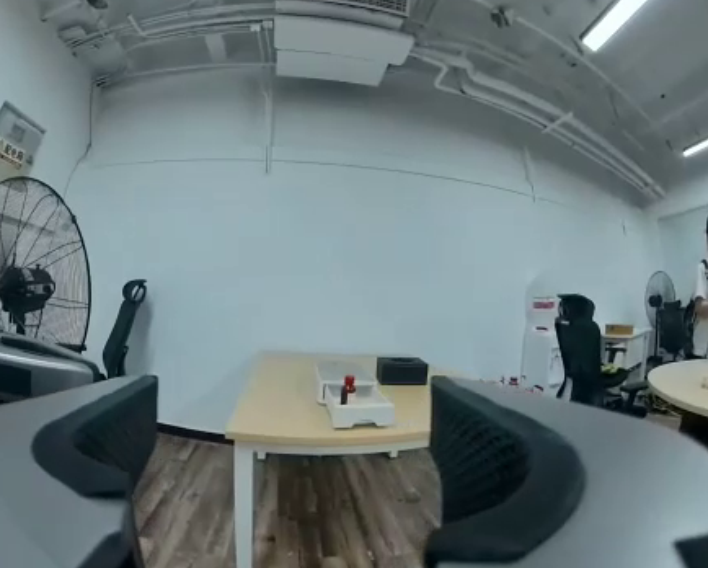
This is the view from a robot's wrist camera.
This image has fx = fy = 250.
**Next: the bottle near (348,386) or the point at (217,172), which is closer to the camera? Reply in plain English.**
Between the bottle near (348,386) and the point at (217,172), the lens is nearest to the bottle near (348,386).

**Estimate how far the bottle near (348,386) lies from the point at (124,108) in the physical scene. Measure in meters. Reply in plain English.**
The segment joining the point at (124,108) and the bottle near (348,386) has a length of 2.806 meters.

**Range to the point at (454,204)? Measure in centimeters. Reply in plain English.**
From the lens, the point at (454,204) is about 199.4 centimeters away.

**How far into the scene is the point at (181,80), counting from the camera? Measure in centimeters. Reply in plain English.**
From the viewpoint of this photo, the point at (181,80) is 141.8 centimeters away.

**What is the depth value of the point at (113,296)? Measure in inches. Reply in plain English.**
The point at (113,296) appears at a camera distance of 50.0 inches.

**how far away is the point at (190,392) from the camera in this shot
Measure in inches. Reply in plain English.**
The range from the camera to the point at (190,392) is 55.5 inches.

